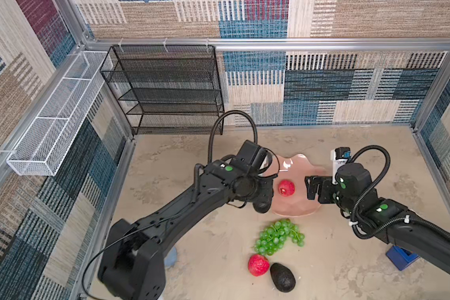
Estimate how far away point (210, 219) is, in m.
0.984
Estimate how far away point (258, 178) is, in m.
0.740
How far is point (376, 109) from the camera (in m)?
1.219
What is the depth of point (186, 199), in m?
0.534
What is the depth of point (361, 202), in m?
0.638
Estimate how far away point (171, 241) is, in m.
0.494
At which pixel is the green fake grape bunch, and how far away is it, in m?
(273, 236), 0.890 m
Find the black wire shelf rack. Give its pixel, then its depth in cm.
(159, 93), 114.1 cm
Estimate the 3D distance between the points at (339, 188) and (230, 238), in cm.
39.7
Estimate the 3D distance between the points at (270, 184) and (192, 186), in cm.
26.3
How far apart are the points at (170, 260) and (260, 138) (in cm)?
56.3
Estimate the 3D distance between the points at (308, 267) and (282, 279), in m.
0.113
